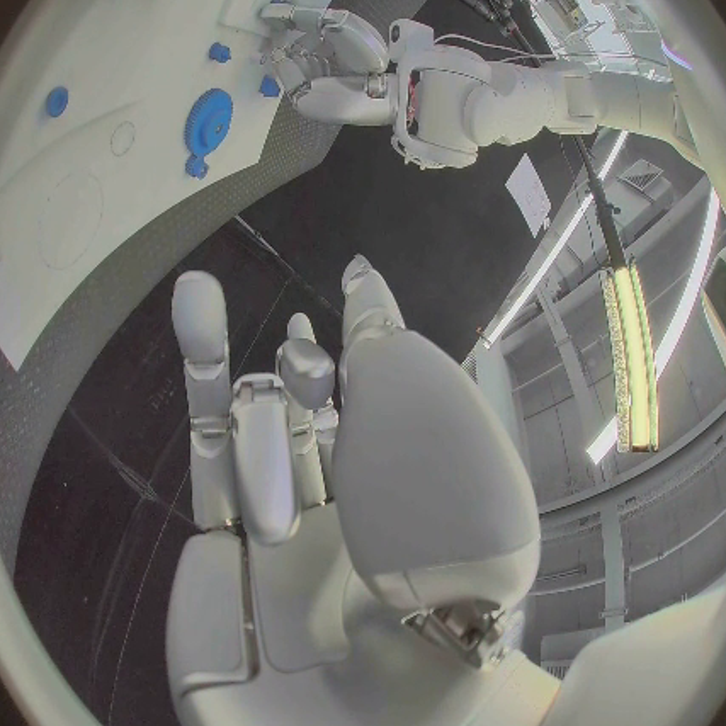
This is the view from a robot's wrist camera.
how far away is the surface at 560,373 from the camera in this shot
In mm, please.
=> 2309 mm
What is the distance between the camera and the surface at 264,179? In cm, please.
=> 38.4 cm
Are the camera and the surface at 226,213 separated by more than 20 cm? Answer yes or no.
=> yes
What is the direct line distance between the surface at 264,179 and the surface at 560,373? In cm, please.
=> 338.4 cm
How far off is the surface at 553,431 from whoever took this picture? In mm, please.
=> 2177 mm
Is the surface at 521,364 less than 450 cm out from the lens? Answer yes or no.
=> yes
